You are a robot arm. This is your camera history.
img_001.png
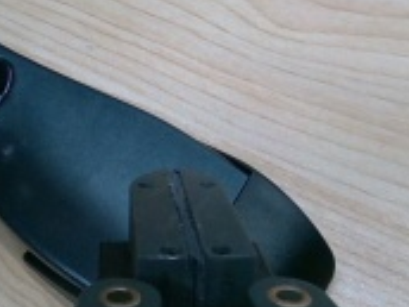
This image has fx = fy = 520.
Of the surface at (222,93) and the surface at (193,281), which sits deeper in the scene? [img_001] the surface at (222,93)
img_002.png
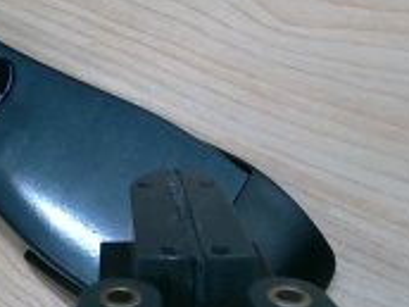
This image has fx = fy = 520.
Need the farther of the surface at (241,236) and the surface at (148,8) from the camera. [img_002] the surface at (148,8)
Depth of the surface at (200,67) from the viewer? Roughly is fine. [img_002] 164 millimetres
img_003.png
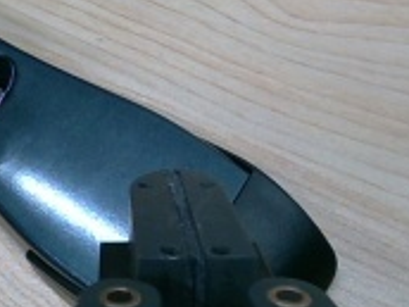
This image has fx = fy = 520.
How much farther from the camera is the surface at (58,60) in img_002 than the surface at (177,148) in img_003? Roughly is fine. 56 millimetres
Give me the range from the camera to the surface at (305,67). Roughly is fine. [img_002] 160 millimetres
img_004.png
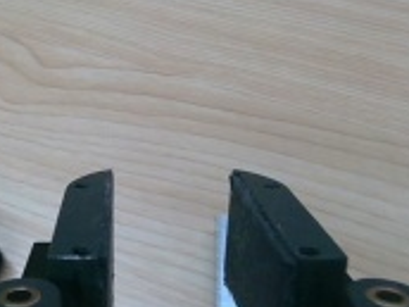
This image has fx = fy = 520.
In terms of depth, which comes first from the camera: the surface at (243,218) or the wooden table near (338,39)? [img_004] the surface at (243,218)
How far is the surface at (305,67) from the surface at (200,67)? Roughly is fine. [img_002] 31 millimetres
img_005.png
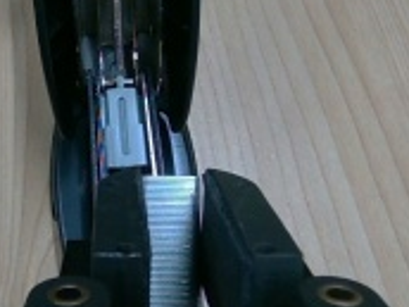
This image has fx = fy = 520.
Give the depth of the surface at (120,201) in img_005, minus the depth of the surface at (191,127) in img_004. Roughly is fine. -117 millimetres
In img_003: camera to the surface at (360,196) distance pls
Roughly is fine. 133 millimetres
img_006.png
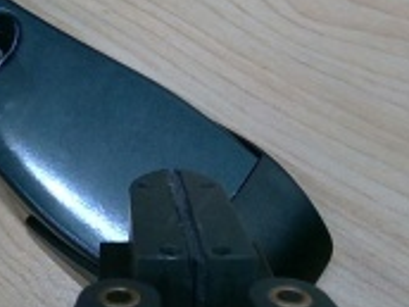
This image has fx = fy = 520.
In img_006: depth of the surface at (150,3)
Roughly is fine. 172 millimetres
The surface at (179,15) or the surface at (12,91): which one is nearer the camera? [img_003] the surface at (12,91)
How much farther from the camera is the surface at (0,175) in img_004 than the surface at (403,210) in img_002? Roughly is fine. 63 millimetres
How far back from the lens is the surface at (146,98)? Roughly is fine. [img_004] 217 millimetres
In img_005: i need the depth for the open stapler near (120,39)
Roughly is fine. 170 millimetres
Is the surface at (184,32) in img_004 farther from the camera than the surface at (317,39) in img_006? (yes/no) yes
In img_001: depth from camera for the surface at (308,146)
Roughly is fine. 145 millimetres
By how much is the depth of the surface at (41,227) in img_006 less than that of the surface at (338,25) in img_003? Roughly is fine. 44 millimetres
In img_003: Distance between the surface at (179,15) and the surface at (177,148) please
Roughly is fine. 76 millimetres
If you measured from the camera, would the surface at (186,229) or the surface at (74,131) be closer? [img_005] the surface at (186,229)
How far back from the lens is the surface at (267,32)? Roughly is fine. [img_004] 240 millimetres
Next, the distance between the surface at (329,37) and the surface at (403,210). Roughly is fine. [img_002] 61 millimetres
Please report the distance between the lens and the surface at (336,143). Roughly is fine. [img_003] 142 millimetres
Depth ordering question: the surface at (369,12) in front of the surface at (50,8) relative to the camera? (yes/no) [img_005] no
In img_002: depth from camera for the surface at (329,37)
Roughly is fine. 166 millimetres
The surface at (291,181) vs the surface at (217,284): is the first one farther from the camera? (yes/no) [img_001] yes
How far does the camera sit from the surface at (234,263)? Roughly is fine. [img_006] 72 millimetres
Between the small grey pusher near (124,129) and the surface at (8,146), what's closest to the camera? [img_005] the small grey pusher near (124,129)
